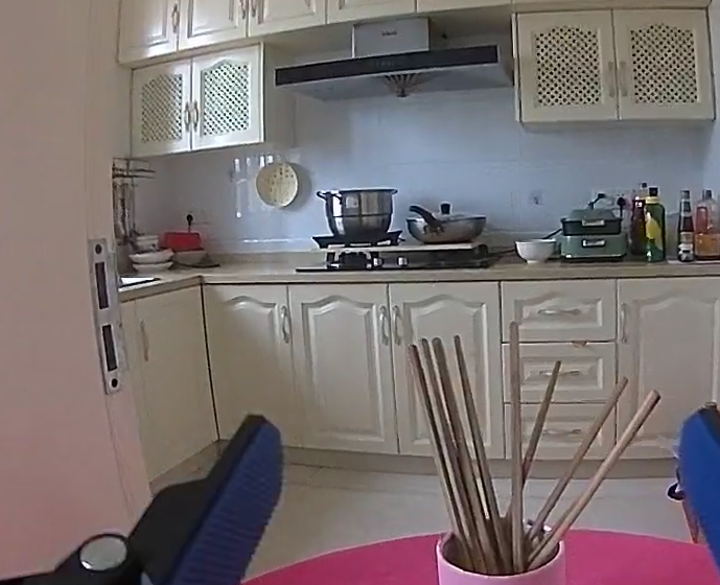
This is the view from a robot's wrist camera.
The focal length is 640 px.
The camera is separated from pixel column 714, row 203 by 6.5 ft.
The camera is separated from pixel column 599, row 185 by 8.0 ft.
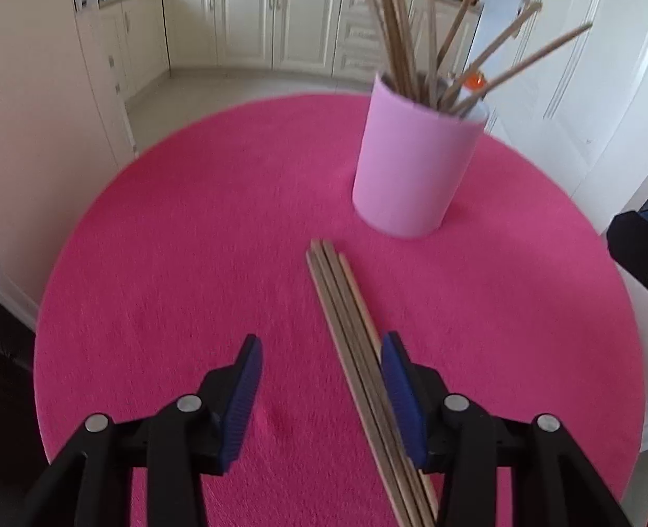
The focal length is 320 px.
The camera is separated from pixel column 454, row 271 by 0.7 ft.
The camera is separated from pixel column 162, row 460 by 0.2 ft.
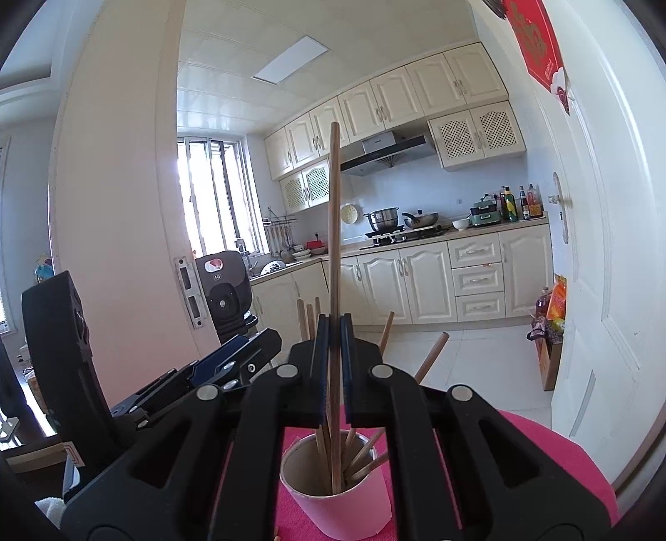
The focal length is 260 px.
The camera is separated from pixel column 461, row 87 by 5.0 ft.
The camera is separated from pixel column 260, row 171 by 9.0 ft.
